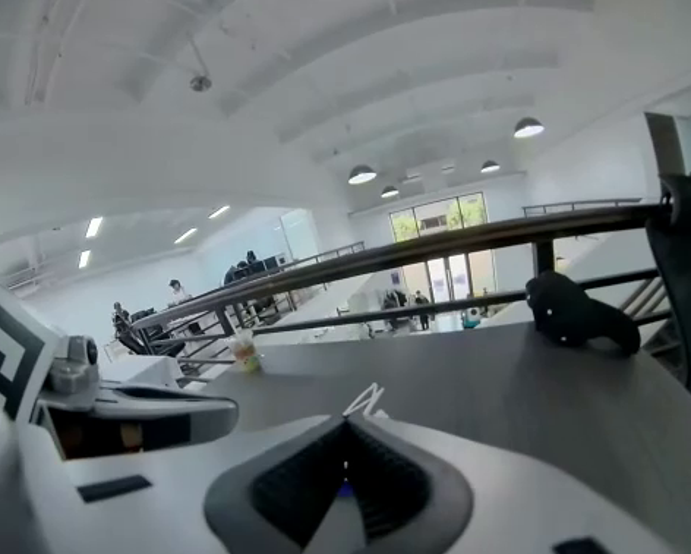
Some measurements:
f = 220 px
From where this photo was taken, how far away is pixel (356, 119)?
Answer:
Around 4084 millimetres.
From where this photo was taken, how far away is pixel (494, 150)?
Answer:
Around 5093 millimetres.
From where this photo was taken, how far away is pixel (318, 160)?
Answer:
Around 5330 millimetres.
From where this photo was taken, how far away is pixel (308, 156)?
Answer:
Around 5050 millimetres.
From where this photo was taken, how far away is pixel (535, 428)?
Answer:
Around 215 millimetres.
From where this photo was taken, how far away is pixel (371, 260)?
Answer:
Around 725 millimetres.
